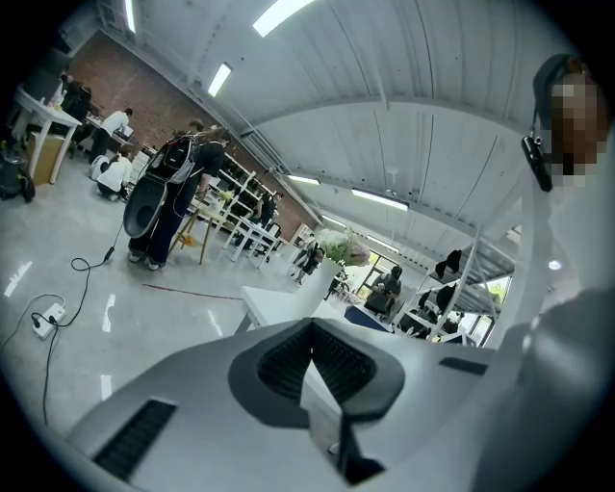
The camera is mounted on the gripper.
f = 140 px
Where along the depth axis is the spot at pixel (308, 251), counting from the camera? 374.8 cm
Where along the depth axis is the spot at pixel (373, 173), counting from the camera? 247.7 cm
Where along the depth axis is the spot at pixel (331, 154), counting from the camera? 268.1 cm
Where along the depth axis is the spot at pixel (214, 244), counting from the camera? 263.0 cm
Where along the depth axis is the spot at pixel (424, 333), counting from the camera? 86.0 cm
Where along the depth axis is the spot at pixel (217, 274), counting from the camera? 175.6 cm
